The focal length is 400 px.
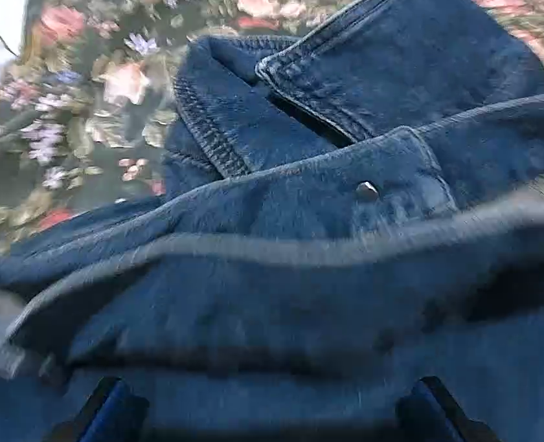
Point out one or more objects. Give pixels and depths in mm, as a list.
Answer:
- floral bedspread (114,54): 283 mm

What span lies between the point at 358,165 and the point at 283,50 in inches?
2.94

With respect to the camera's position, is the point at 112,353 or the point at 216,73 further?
the point at 216,73

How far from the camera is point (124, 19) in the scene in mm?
305

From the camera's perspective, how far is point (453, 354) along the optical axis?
0.123 meters

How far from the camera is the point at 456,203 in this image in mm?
158

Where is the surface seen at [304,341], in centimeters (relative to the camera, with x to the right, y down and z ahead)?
(1.0, 3.8, 12.1)

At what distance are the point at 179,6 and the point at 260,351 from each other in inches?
12.69

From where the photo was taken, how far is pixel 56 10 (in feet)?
1.036

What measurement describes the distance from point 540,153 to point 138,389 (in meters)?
0.203

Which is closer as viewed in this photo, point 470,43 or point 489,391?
point 489,391

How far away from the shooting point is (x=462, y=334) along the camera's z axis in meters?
0.128

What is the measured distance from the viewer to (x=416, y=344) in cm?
12.7

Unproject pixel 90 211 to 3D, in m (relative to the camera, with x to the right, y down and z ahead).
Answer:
(-0.094, -0.007, 0.193)

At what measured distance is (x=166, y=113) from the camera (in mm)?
223

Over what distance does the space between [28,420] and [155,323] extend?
67 millimetres

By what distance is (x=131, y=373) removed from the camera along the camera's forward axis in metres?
0.125

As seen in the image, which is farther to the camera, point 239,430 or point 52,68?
point 52,68
